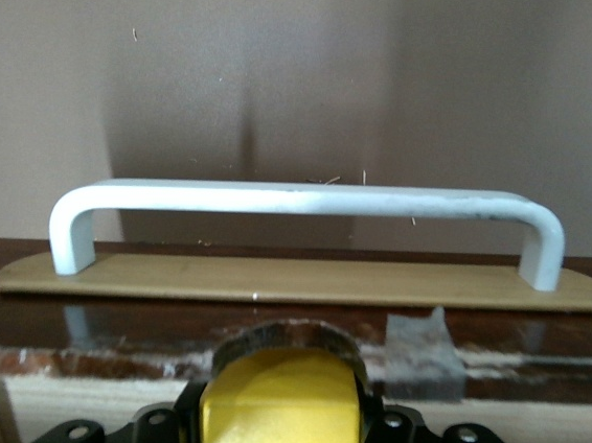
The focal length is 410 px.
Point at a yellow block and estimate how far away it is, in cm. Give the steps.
Pixel: (281, 409)
Endpoints: (202, 417), (359, 417)
Size in the image = 359 - 202 = 157 px
Actual size ≈ 4.6 cm
Distance from the camera = focal length * actual size / size in the image = 410 * 4.6 / 157 = 12.0 cm
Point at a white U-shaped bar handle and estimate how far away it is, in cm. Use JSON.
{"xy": [72, 238], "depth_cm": 13.3}
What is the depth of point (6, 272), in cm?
13.8
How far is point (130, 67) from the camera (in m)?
0.25
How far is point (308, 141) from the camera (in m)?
0.27
